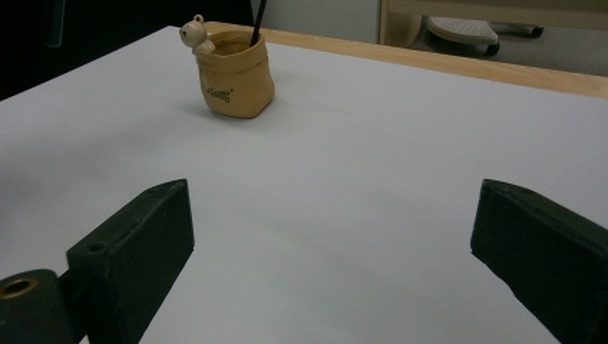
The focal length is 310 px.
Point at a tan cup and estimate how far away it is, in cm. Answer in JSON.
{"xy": [237, 85], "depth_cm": 32.9}
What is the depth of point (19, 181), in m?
0.319
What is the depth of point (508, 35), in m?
1.771
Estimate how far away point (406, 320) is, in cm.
18.5
